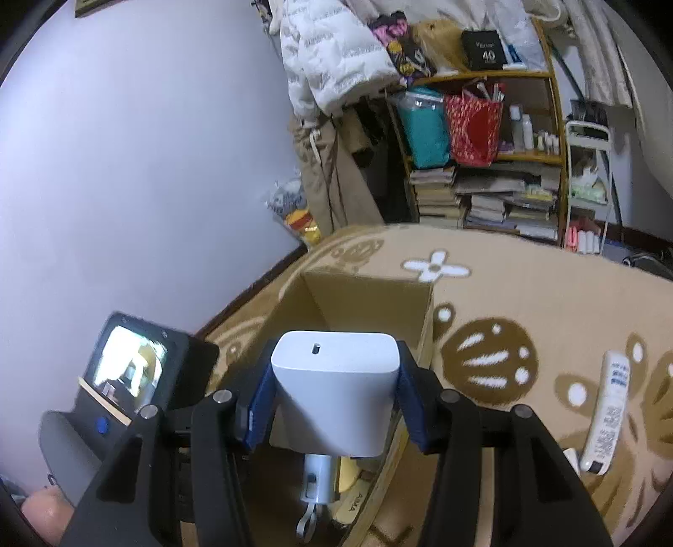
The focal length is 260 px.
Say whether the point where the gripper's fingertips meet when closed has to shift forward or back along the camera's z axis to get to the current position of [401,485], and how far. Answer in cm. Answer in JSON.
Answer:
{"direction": "forward", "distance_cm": 4.9}

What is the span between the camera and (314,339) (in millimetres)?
107

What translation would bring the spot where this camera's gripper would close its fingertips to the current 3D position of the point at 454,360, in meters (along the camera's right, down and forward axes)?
(0.134, 0.055, 0.131)

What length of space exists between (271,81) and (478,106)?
1063 millimetres

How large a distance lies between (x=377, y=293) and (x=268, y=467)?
8.71 inches

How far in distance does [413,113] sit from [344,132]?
32.9 cm

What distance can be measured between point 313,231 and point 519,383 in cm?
113.5

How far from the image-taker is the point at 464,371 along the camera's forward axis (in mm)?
246

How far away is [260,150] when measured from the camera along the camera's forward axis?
3.797 ft

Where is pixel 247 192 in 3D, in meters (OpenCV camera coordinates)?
(-0.428, -0.428, 1.168)

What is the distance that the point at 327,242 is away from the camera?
62.3 cm

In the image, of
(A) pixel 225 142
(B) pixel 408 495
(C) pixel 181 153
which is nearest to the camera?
(B) pixel 408 495

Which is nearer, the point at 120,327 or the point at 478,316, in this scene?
the point at 120,327

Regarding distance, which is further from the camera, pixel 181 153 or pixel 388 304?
pixel 181 153

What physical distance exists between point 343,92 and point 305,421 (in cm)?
81.5

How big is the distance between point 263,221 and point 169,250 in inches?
19.68

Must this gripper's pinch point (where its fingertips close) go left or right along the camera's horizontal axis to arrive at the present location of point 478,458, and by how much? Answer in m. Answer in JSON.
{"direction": "right", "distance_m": 0.035}

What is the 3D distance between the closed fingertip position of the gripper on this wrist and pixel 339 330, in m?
0.209

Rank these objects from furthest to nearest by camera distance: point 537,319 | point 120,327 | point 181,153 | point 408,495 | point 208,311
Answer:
point 208,311, point 181,153, point 537,319, point 408,495, point 120,327

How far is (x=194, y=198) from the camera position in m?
1.009

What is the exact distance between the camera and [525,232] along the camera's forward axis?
0.855m

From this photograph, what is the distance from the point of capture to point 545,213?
773 mm

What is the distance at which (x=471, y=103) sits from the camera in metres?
0.619

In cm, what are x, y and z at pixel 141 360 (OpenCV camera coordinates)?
(-9.9, 4.1, 10.2)

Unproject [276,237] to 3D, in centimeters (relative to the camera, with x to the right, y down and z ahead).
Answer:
(-30.6, -22.6, 134.3)

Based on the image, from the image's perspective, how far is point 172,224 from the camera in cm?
96.4

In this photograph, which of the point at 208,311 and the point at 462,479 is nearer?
the point at 462,479
